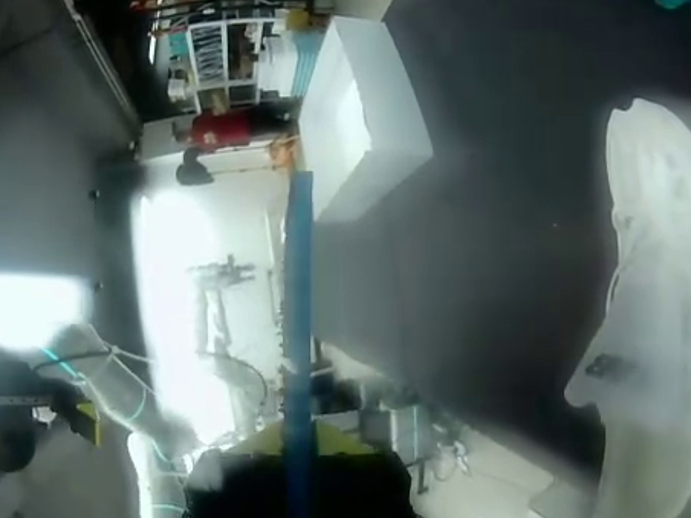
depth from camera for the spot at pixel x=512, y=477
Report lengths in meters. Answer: Approx. 1.122 meters.
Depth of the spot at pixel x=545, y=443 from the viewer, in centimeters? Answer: Approx. 26.6 centimeters.
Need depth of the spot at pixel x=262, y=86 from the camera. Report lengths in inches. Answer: Approx. 93.0 inches.
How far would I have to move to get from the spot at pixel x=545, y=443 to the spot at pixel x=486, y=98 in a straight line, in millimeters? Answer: Approx. 392 millimeters.
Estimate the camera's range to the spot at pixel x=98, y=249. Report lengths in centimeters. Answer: Approx. 369.7 centimeters.
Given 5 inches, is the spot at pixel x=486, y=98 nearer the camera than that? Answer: Nope.
